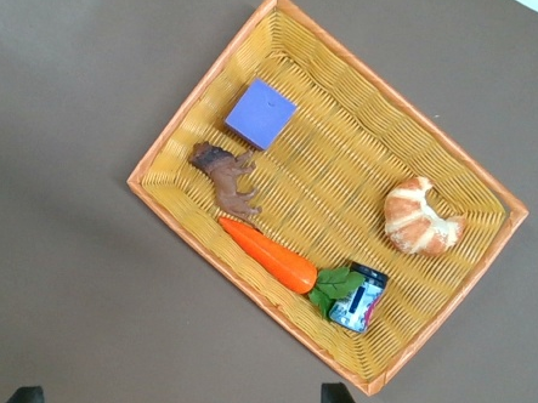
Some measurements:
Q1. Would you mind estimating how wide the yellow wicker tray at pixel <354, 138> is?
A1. About 39.2 centimetres, judging by the image.

